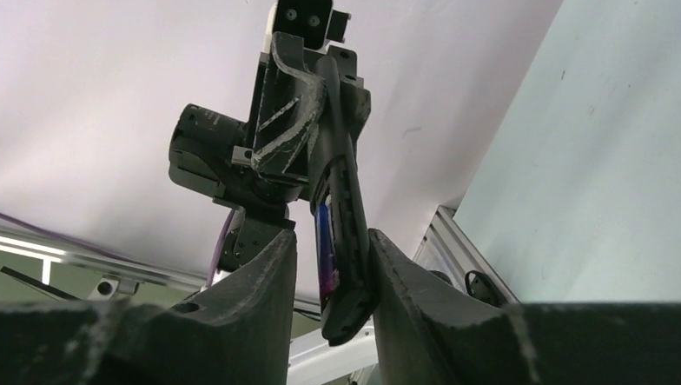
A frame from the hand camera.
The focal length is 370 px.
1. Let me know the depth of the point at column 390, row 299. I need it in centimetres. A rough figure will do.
Around 10 centimetres
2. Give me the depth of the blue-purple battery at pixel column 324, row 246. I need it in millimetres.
Around 138 millimetres
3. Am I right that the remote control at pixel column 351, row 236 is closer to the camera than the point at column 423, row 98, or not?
Yes
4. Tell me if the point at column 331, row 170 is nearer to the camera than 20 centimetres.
Yes
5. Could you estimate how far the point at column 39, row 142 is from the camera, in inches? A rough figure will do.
Around 25 inches
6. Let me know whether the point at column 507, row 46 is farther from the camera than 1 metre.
No
